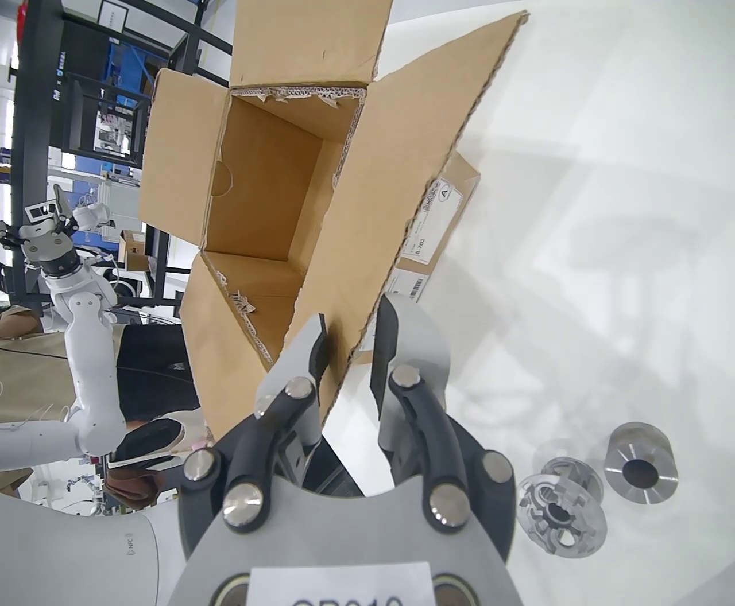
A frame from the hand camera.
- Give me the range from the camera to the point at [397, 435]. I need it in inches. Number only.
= 3.4
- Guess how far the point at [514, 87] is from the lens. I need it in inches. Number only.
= 9.9
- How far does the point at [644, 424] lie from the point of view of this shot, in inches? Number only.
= 7.3
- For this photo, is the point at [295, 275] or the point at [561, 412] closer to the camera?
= point at [561, 412]
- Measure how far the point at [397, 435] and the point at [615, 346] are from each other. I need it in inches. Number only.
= 8.6
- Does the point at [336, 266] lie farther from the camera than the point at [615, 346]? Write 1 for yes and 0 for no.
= 0
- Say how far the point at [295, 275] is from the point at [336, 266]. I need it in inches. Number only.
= 13.1
